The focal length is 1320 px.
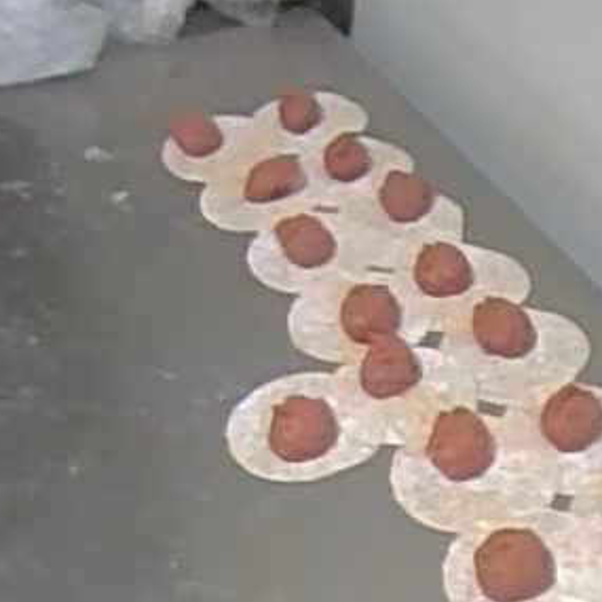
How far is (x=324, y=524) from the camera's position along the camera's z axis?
2.230 ft

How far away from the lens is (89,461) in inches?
28.65

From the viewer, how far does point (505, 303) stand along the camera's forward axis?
785mm

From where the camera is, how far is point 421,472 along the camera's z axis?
702 mm

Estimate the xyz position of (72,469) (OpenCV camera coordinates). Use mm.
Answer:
(-126, 93, 723)

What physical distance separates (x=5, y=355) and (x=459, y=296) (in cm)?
28.2

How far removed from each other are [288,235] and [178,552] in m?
0.275

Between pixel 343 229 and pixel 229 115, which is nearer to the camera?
pixel 343 229

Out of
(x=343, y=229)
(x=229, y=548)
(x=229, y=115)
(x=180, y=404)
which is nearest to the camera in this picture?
(x=229, y=548)

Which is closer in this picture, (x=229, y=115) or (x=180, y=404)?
(x=180, y=404)

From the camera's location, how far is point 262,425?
0.734 metres

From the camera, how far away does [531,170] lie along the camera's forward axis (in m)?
0.926

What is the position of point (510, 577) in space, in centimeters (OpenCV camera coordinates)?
(10.1, 13.3, 63.2)

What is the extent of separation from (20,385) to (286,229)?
0.207m

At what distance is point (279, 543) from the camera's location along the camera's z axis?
0.671 meters

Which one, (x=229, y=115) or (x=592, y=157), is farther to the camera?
(x=229, y=115)

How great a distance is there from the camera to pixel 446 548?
656 mm

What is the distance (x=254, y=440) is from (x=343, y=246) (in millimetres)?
187

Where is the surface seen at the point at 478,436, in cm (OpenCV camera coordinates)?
(9.5, 7.2, 70.5)

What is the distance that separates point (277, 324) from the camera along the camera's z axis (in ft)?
2.688

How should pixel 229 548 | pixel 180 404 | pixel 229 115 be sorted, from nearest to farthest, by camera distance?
1. pixel 229 548
2. pixel 180 404
3. pixel 229 115

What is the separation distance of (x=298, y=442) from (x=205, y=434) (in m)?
0.056

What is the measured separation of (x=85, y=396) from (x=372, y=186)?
0.863 feet
